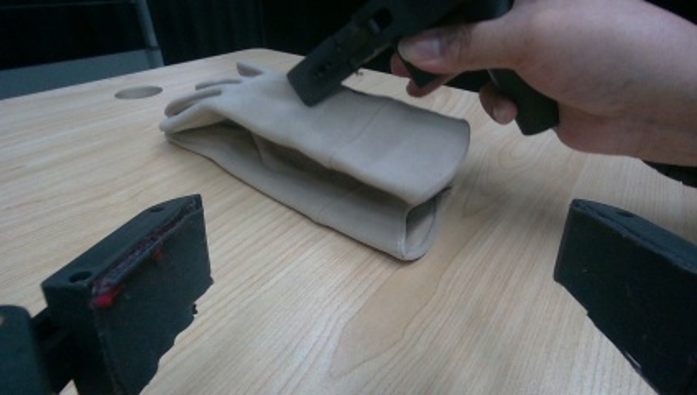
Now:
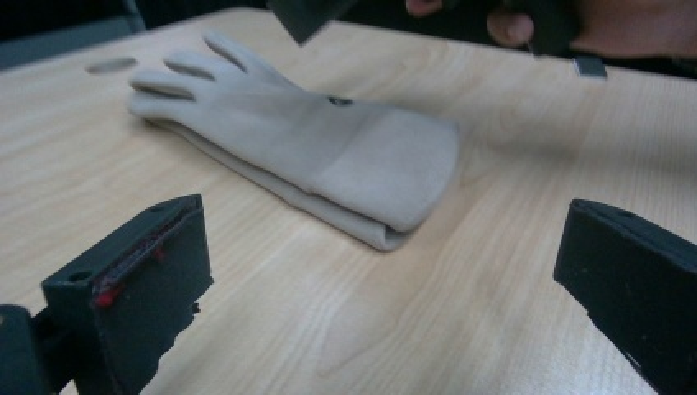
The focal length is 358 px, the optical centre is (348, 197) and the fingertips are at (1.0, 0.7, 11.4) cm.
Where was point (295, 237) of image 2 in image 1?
[312, 251]
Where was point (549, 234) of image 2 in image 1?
[544, 262]
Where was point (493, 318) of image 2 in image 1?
[492, 334]
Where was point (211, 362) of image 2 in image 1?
[223, 366]
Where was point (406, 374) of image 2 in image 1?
[412, 380]
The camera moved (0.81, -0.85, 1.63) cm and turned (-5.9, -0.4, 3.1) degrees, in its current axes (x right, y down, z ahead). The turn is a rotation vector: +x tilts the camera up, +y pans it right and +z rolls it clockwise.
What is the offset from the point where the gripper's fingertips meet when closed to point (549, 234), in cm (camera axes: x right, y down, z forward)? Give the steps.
Match in image 1: (544, 262)
Lens distortion: small
Without the rotation = (544, 262) rotated by (5.9, 0.4, -3.1) degrees = (547, 214)
Shift in y = 214 - 234 = -20 px
Pixels from centre = 214 - 197 = 17 px
Depth = (focal length · move down - pixels from centre · move ahead) / shift = (358 · (-0.85) - 17 · 1.63) / (-20) = (-304.3 - 27.71) / (-20) = -332.01 / (-20) = 16.6 cm
Right of the camera = (x - centre x) · depth / focal length = (549 - 348) · 16.6 / 358 = 9.3 cm
Down from the camera = (y - centre y) · depth / focal length = (234 - 197) · 16.6 / 358 = 1.7 cm
From the fingertips = (right, down, depth) - fingertips = (9.3, 1.7, 16.6) - (1.0, 0.7, 11.4) = (8.3, 1.0, 5.2) cm
Between the fingers? no
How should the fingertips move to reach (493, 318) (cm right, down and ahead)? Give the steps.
Match in image 1: (492, 334)
Lens distortion: small
Without the rotation = (492, 334) rotated by (5.9, 0.4, -3.1) degrees = (496, 286)
Shift in y = 286 - 318 = -32 px
Pixels from centre = 286 - 197 = 89 px
Depth = (focal length · move down - pixels from centre · move ahead) / shift = (358 · (-0.85) - 89 · 1.63) / (-32) = (-304.3 - 145.07) / (-32) = -449.37 / (-32) = 14.0 cm
Right of the camera = (x - centre x) · depth / focal length = (493 - 348) · 14.0 / 358 = 5.7 cm
Down from the camera = (y - centre y) · depth / focal length = (318 - 197) · 14.0 / 358 = 4.7 cm
From the fingertips = (right, down, depth) - fingertips = (5.7, 4.7, 14.0) - (1.0, 0.7, 11.4) = (4.7, 4.0, 2.6) cm
Between the fingers? no
